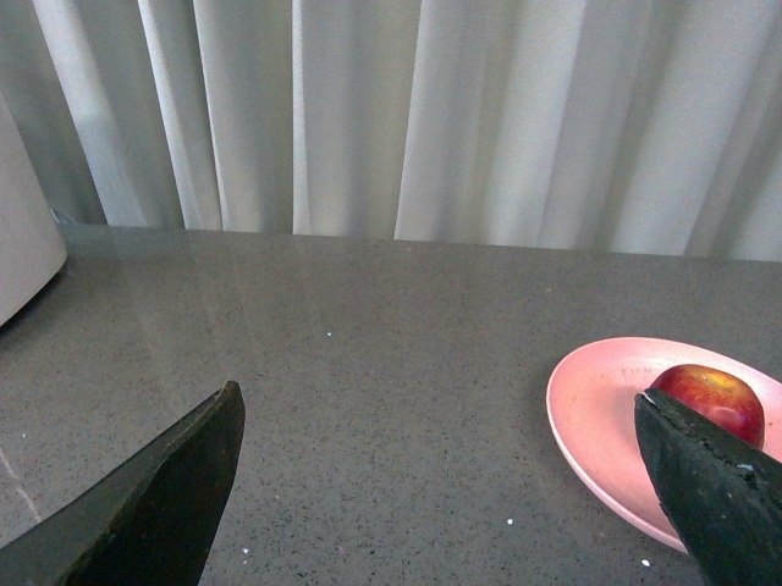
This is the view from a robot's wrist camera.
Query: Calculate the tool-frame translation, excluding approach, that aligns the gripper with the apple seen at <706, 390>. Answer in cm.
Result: right: 22.4, down: 16.5
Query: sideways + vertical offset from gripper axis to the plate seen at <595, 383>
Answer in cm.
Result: right: 18.4, down: 22.6
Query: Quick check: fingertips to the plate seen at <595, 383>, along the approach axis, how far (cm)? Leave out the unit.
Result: 27.7
